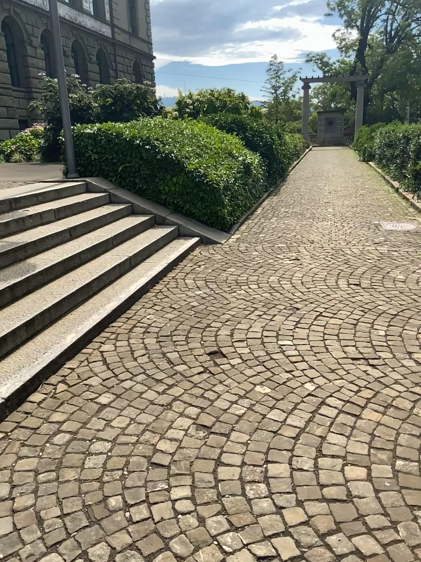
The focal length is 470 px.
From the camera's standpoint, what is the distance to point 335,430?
7.69 ft

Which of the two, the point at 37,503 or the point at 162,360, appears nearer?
the point at 37,503

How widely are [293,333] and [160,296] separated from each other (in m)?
1.39

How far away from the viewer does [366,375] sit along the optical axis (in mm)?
2852

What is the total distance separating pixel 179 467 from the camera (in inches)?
83.7

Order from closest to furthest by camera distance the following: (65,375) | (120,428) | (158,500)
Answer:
(158,500)
(120,428)
(65,375)

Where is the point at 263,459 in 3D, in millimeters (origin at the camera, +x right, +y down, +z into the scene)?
(248, 850, 2158)

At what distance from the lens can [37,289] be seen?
3.68m

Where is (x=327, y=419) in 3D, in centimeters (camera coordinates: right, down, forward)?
(61, 75, 244)

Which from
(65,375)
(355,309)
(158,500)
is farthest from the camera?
(355,309)

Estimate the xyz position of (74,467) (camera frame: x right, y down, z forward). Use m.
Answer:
(-0.62, 0.88, 2.14)

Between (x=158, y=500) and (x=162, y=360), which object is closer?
(x=158, y=500)

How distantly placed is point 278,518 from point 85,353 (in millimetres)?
1816

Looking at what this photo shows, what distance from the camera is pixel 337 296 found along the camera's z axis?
4.27m

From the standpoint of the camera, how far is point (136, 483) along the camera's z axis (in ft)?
6.68

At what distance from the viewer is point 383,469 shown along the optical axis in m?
2.06

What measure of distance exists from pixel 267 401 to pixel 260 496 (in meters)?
0.73

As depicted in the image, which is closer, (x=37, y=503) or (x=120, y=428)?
(x=37, y=503)

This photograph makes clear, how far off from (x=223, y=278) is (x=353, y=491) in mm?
3113

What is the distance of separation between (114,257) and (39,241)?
74 cm

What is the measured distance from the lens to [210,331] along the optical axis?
3.57 metres

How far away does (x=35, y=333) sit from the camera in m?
3.22

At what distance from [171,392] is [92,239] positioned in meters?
2.69
